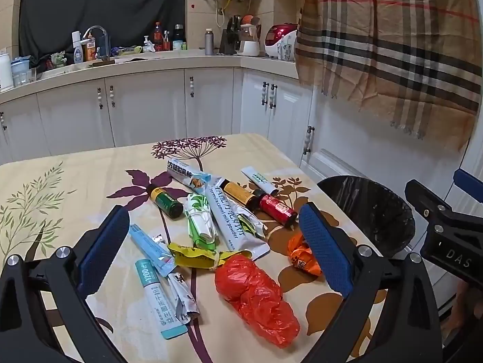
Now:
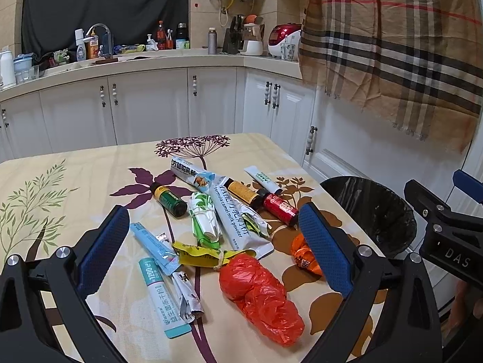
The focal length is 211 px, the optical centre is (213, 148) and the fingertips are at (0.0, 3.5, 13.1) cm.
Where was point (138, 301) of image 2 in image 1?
[134, 302]
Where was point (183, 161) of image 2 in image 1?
[179, 163]
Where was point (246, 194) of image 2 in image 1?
[242, 195]
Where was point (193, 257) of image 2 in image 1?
[188, 258]
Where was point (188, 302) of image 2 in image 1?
[184, 303]
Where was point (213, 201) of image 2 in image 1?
[209, 202]
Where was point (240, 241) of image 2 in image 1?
[235, 242]
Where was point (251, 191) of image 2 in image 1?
[247, 192]
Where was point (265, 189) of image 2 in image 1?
[261, 189]
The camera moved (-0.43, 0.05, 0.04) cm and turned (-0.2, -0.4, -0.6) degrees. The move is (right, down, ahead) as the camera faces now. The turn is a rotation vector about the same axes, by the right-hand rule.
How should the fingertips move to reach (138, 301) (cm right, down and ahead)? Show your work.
Match in image 1: (134, 302)
Lens distortion: too large to triangulate
Depth ≈ 15.6 cm
Right of the camera ≈ -7.4 cm
Down from the camera ≈ 15.0 cm
Offset = (right, down, depth) - fingertips = (-7.4, 15.0, 15.6) - (0.0, 3.5, 13.1) = (-7.4, 11.5, 2.5) cm
Would the fingertips close on that exact spot? no
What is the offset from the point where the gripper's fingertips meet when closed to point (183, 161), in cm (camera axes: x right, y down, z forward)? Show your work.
Match in image 1: (179, 163)
Lens distortion: small
Without the rotation = (179, 163) rotated by (0.2, 0.4, 0.6) degrees = (180, 162)
Shift in x = 180 - 183 = -3 px, too small to triangulate
Depth ≈ 33.9 cm
Right of the camera = (x - centre x) · depth / focal length = (183 - 213) · 33.9 / 211 = -4.8 cm
Down from the camera = (y - centre y) · depth / focal length = (161 - 148) · 33.9 / 211 = 2.1 cm
Offset = (right, down, depth) - fingertips = (-4.8, 2.1, 33.9) - (0.0, 3.5, 13.1) = (-4.8, -1.4, 20.8) cm
Would the fingertips close on that exact spot? no
